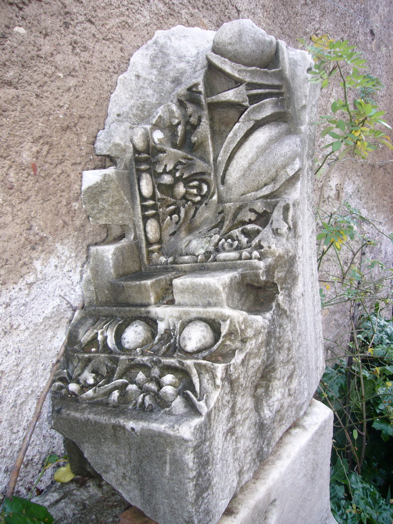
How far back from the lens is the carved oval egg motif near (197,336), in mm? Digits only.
981
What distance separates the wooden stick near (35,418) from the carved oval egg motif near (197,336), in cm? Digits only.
45.8
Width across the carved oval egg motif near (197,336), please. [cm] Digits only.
7.3
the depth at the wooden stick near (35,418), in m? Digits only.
1.116
